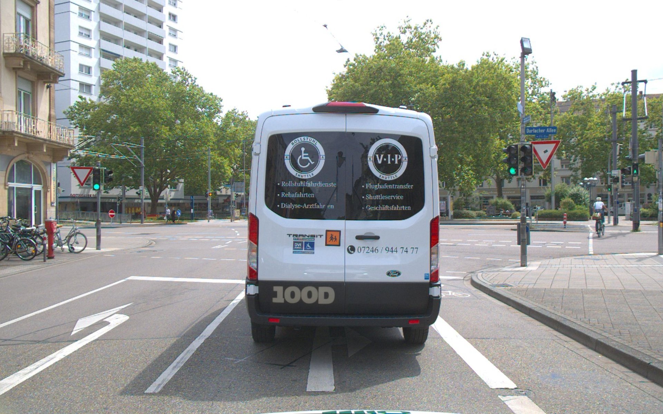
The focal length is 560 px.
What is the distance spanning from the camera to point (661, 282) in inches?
398

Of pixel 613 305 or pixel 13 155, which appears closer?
pixel 613 305

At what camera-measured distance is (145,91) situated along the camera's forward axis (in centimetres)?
7568

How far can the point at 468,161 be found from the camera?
60.8 meters

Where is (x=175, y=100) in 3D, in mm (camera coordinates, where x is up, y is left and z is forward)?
(13618, 22374, 77487)

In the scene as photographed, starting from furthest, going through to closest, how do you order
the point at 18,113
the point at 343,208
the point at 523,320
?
the point at 18,113, the point at 523,320, the point at 343,208

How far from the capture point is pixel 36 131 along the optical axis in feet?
87.0

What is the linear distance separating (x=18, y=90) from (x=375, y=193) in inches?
1069

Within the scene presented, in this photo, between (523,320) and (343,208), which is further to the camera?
(523,320)

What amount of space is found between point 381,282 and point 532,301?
4377mm

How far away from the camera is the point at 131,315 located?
26.7 feet

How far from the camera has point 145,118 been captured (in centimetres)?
7172

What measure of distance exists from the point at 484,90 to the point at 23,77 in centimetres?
4201

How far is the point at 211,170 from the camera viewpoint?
7544cm

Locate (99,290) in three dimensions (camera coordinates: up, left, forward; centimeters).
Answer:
(-164, 470, 1105)

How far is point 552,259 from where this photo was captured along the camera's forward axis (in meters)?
16.8

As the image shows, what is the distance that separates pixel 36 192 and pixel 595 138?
66.9 metres

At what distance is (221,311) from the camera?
325 inches

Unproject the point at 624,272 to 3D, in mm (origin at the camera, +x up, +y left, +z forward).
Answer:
(-1420, -6215, 12060)

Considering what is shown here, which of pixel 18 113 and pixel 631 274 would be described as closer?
pixel 631 274

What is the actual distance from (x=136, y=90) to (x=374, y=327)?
7368 cm

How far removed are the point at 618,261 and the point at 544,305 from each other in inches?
335

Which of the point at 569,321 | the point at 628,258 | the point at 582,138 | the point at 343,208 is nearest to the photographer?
the point at 343,208
